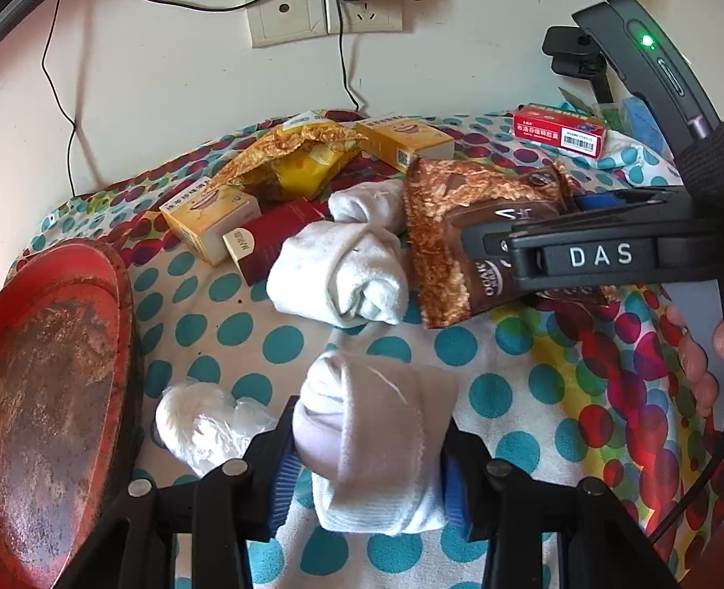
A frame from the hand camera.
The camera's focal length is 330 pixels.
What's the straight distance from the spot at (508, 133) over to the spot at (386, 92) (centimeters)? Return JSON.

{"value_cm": 15.9}

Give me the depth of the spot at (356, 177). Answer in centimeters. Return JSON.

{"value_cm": 28.3}

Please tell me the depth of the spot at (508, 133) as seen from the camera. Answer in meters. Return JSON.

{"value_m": 0.346}

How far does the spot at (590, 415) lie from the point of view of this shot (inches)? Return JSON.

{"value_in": 5.6}

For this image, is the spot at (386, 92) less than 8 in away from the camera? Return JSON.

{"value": false}

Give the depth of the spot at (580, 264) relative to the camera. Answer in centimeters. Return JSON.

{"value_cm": 9.5}

